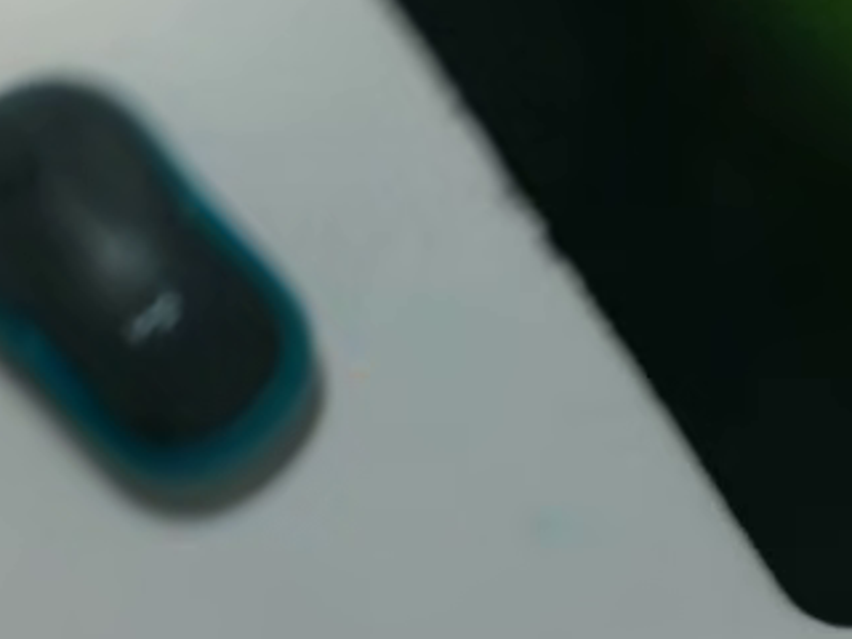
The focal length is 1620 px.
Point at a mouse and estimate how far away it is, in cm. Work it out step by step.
Position in the image: (59, 227)
Opposite edges: (21, 371), (212, 201)
Size in the image = √((212 − 21)² + (371 − 201)²) = 256 px
Physical size ≈ 5.4 cm
Distance from the camera = focal length × physical size / size in the image = 1620 × 5.4 / 256 = 34.2 cm
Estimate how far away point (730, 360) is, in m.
0.372
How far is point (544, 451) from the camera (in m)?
0.368
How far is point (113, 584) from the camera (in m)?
0.358
